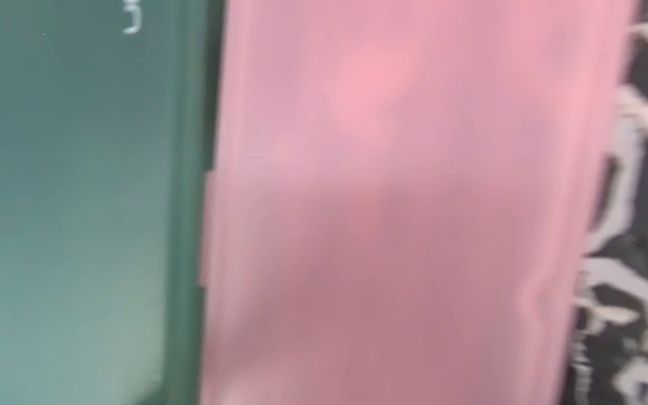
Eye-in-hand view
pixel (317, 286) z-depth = 98 millimeters.
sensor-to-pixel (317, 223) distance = 97 millimeters.
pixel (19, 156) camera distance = 105 millimeters.
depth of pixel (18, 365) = 109 millimeters.
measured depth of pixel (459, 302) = 92 millimeters.
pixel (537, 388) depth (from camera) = 91 millimeters.
